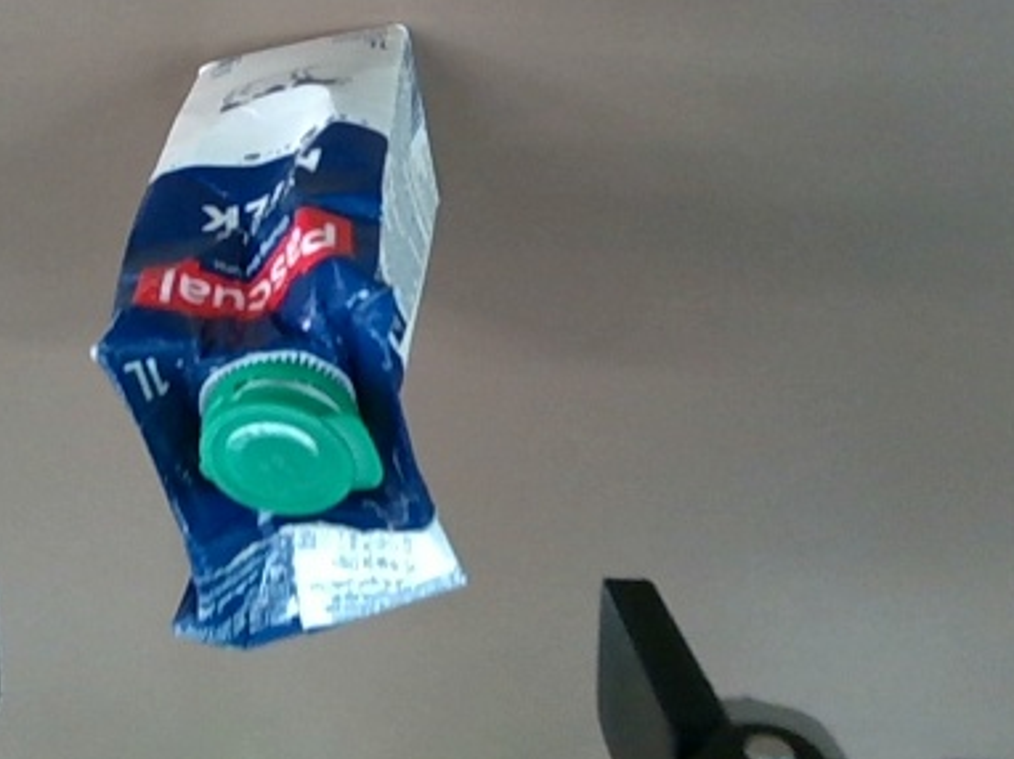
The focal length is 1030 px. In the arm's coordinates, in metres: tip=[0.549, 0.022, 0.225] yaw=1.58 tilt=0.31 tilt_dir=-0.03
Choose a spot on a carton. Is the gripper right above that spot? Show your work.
Carton: at (293, 359)
Where the gripper would land: (318, 476)
Error right in the image ≈ -0.005 m
Error up in the image ≈ 0.020 m
Image right, in the arm's axes = (cos(yaw), sin(yaw)) = (cos(1.58), sin(1.58)) = (-0.009, 1.000)
Image up, in the arm's axes = (-sin(yaw), cos(yaw)) = (-1.000, -0.009)
Move = error right × image right + error up × image up = -0.005 × (-0.009, 1.000) + 0.020 × (-1.000, -0.009) = (-0.020, -0.005) m
New position = tip + move = (0.549, 0.022) + (-0.020, -0.005) = (0.529, 0.017) m
Length of the move = √((-0.020)² + (-0.005)²) = 0.021 m
Lined up (within 0.02 m)? 0.021 ≥ 0.02, so no
